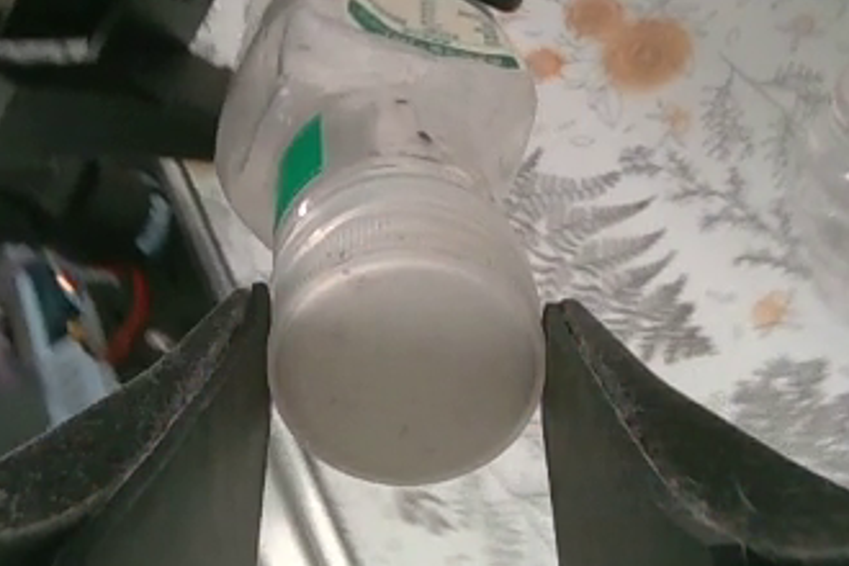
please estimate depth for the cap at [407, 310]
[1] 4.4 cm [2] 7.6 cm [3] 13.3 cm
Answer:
3
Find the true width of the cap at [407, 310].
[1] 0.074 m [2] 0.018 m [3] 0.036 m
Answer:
3
